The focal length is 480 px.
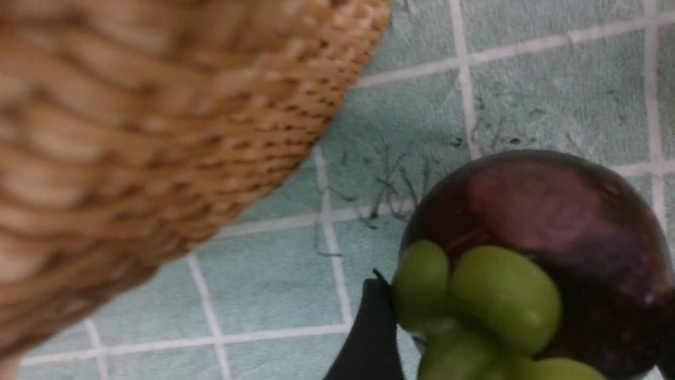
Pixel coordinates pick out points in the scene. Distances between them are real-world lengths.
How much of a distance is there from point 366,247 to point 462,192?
56mm

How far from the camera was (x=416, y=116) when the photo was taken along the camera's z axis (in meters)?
0.149

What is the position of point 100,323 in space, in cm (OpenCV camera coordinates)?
(-8.8, 4.7, 17.5)

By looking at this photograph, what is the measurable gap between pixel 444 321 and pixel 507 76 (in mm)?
81

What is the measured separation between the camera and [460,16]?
0.143 m

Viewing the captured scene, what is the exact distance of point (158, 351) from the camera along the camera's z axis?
0.571ft

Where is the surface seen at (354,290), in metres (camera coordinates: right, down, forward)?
(0.004, 0.032, 0.161)

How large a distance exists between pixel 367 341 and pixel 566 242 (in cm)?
4.3

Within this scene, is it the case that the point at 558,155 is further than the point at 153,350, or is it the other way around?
the point at 153,350

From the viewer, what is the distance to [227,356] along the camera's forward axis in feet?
0.560

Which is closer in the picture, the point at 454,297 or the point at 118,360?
the point at 454,297

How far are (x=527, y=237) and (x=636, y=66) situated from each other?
0.079 m

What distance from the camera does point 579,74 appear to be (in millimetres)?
141

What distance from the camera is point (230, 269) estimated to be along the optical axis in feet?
0.543

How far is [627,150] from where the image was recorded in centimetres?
14.2

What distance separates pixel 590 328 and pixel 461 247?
0.092 feet

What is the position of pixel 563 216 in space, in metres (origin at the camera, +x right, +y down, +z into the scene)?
(0.044, 0.004, 0.095)

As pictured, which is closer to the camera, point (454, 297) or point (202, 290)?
point (454, 297)

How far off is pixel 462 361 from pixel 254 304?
0.090 meters

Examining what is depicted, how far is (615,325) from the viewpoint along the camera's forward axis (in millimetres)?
91

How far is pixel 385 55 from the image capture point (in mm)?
147
